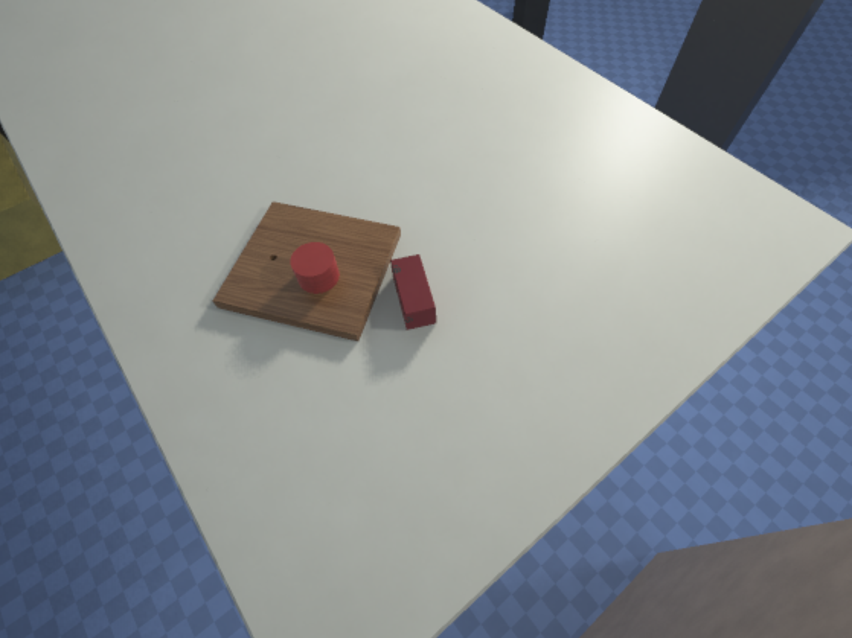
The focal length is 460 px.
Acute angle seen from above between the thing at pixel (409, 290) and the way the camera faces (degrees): 11
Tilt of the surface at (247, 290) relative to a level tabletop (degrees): 0
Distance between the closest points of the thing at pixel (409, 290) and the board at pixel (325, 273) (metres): 0.007
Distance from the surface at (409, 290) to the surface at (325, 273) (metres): 0.064
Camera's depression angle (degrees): 59
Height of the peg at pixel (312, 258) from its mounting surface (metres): 0.023
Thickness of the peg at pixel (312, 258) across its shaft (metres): 0.033
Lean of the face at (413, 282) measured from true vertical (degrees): 90
